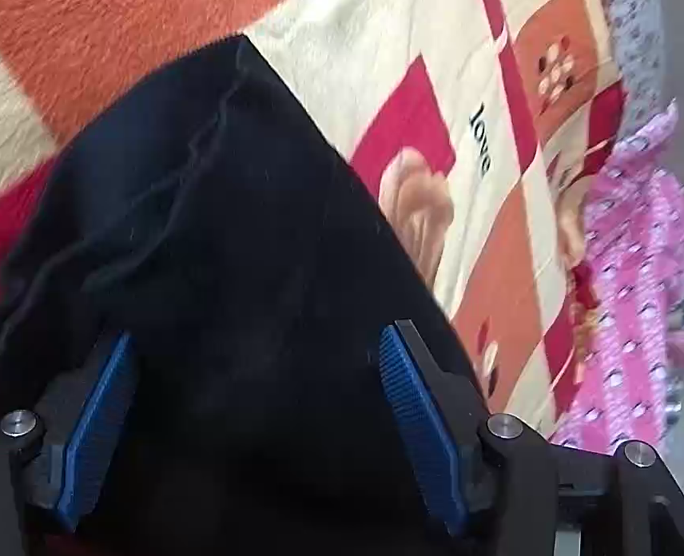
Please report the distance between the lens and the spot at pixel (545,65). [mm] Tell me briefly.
Approximately 750 millimeters.
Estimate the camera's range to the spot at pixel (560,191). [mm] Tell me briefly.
Depth: 1089 millimeters.
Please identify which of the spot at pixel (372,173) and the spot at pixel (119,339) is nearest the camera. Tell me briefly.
The spot at pixel (119,339), I think.
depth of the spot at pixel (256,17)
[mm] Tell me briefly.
About 178 millimeters from the camera.
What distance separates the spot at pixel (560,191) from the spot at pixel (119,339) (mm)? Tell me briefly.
1164 millimeters or so.
